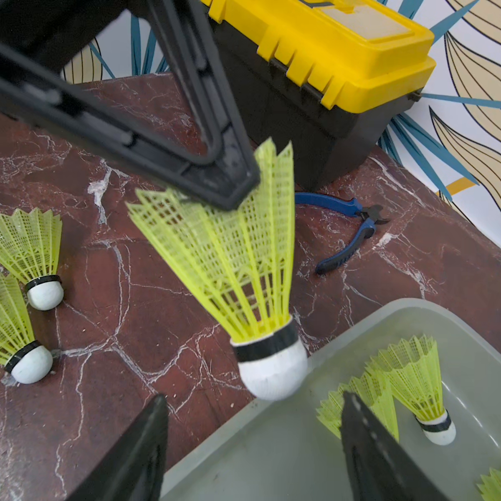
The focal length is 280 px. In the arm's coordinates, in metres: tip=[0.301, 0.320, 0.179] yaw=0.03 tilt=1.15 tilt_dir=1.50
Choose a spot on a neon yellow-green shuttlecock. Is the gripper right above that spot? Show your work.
Neon yellow-green shuttlecock: pixel (241, 268)
Where the gripper would land: (255, 407)
Error right in the picture ≈ -0.011 m
Error up in the picture ≈ 0.033 m
Picture right, in the arm's axes = (cos(yaw), sin(yaw)) = (cos(0.03), sin(0.03)) = (1.000, 0.030)
Picture up, in the arm's axes = (-sin(yaw), cos(yaw)) = (-0.030, 1.000)
Move = error right × picture right + error up × picture up = -0.011 × (1.000, 0.030) + 0.033 × (-0.030, 1.000) = (-0.012, 0.033) m
Goal = tip + move = (0.301, 0.320) + (-0.012, 0.033) = (0.289, 0.353) m
Distance to move = √((-0.012)² + 0.033²) = 0.035 m
Lined up (within 0.02 m)? 0.035 ≥ 0.02, so no
